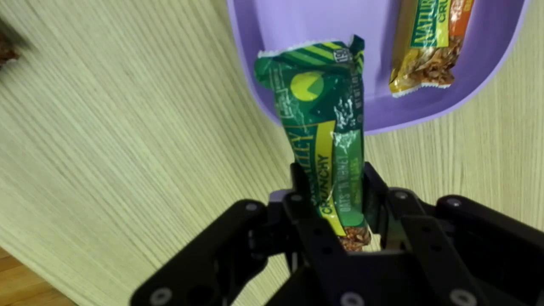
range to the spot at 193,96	231 millimetres
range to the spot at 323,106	135 millimetres
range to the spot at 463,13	194 millimetres
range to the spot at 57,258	290 millimetres
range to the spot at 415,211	117 millimetres
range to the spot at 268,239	120 millimetres
